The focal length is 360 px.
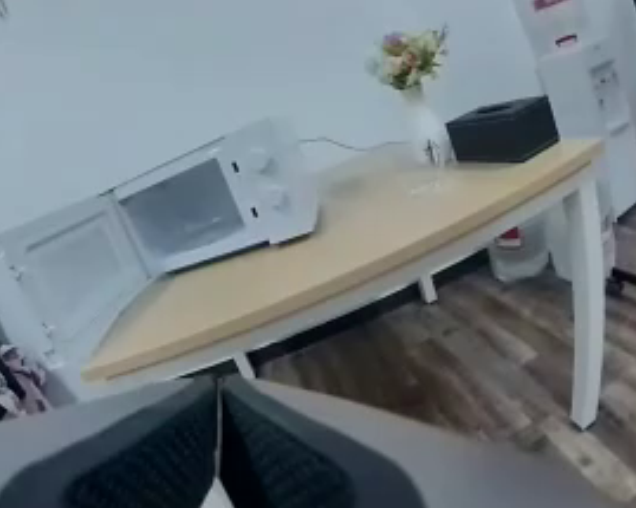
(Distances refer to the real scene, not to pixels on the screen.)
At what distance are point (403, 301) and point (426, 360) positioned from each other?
1.439 ft

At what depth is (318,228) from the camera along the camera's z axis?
2.578 feet

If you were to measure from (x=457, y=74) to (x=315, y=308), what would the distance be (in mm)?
1539

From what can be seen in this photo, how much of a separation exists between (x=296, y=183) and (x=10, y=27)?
1614mm

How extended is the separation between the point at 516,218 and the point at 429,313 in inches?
44.87

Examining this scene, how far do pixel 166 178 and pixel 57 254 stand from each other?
291mm

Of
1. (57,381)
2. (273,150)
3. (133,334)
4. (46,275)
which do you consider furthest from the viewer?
(57,381)

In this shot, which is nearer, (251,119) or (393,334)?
(251,119)

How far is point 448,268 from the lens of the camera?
182.2 cm

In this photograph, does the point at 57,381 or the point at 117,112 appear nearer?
the point at 117,112

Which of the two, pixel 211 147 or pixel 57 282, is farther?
pixel 211 147

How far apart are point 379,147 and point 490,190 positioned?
90.4cm

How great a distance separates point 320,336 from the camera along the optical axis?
1.769 meters

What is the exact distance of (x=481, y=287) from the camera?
1.707 m

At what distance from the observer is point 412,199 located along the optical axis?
735 millimetres

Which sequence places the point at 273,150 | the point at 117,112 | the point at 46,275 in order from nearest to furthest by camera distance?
the point at 46,275
the point at 273,150
the point at 117,112

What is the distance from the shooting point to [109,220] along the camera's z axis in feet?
2.348

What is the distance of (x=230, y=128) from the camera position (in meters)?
1.394

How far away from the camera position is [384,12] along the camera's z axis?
1.424 meters

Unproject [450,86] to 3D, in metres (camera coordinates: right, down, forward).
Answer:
(0.653, -0.761, 1.588)

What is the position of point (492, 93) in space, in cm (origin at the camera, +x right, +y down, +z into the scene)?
(89.9, -75.5, 165.5)

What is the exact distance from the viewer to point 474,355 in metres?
1.344

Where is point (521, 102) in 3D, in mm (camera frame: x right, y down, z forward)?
(437, -295, 691)
